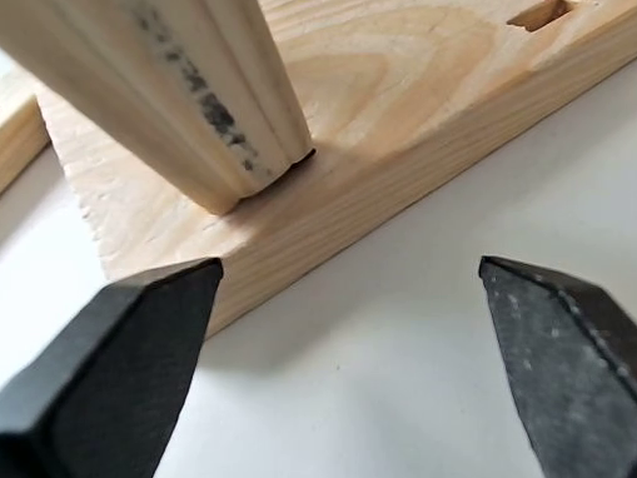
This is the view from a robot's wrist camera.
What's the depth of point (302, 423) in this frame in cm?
10.5
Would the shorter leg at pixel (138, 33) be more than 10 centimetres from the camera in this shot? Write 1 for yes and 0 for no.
0
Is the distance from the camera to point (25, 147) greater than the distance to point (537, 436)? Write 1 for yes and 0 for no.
1
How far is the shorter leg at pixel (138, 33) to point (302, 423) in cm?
10.1
